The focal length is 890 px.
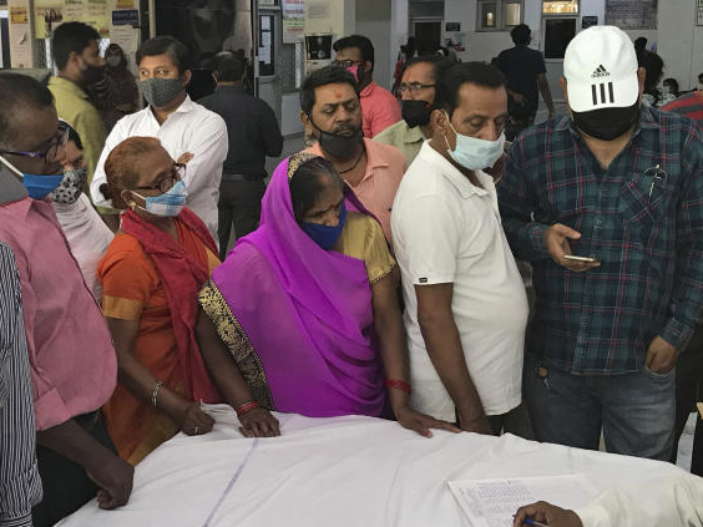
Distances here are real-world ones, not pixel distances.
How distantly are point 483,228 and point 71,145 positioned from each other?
114 cm

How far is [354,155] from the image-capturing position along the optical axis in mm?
3396

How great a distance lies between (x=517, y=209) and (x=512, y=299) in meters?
0.34

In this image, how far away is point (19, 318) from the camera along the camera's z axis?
5.56 feet

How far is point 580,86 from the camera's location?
2.40 metres

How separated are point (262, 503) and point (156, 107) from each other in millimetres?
2735

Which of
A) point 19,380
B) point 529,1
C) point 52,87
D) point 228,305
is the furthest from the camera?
point 529,1

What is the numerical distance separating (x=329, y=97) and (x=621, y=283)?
145 cm

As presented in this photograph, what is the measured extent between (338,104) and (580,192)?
4.09 ft

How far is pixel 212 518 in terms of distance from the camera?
1.88 meters

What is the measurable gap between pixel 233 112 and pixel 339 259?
3.19 meters

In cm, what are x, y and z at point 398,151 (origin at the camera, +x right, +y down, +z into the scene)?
(19, -46, 363)

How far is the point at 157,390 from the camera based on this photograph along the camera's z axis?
2.30 meters

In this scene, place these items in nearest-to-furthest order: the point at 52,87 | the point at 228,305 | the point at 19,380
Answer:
the point at 19,380
the point at 228,305
the point at 52,87

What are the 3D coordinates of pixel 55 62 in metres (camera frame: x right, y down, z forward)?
(-1.47, -1.00, 4.29)

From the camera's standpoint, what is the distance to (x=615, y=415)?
2.60 metres

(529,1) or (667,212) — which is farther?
(529,1)

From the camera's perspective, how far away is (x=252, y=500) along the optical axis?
1.95m

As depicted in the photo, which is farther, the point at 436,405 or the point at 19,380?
the point at 436,405

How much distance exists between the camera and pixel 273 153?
5.62 m

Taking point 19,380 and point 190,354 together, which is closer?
point 19,380

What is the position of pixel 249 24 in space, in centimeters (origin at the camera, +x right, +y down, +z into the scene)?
(-127, -298, 1096)

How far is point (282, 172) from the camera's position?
8.34 ft
